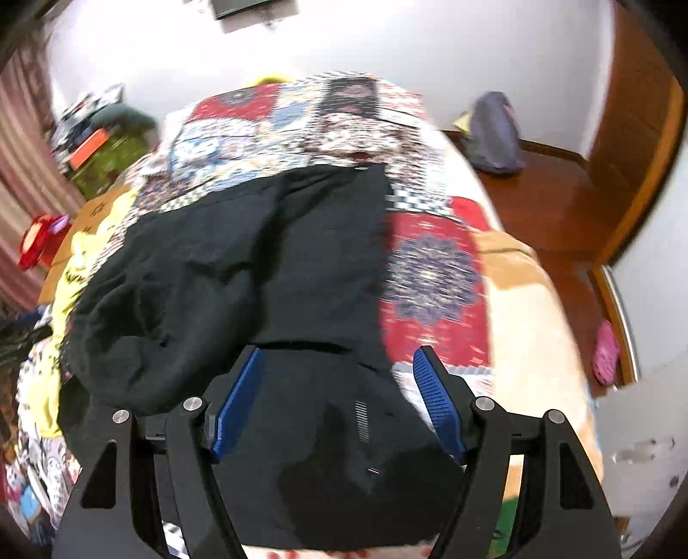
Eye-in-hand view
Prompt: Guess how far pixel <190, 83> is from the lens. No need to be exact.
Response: 41 in from the camera.

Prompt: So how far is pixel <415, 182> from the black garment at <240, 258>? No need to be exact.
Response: About 13 in apart.

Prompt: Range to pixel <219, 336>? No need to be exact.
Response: Looks like 8 in.

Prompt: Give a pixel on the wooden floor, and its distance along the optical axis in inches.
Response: <555, 207>, 39 in

